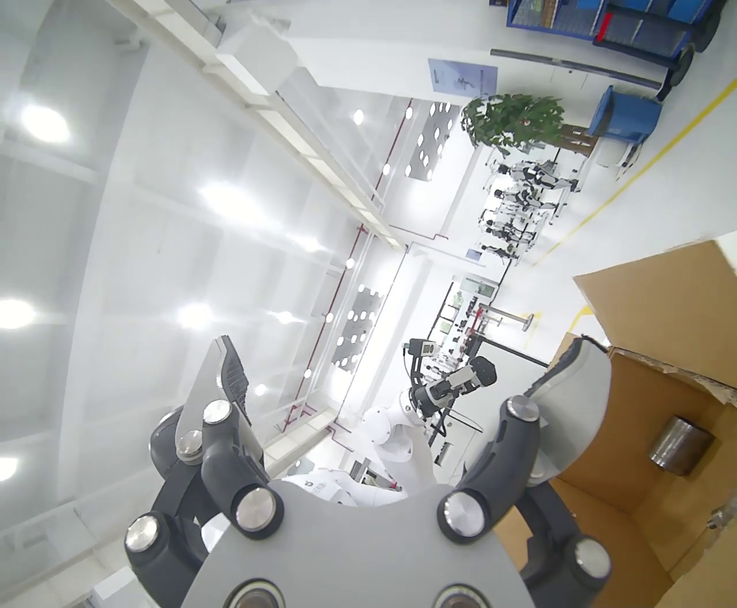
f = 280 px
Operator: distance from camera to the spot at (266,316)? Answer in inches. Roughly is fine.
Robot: 175 in
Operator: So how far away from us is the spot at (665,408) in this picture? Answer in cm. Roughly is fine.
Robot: 37 cm
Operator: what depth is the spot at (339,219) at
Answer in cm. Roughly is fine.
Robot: 522 cm
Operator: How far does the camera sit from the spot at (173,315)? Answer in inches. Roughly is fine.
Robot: 128 in
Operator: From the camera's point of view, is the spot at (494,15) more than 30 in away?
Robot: yep
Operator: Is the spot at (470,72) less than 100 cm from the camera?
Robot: nope
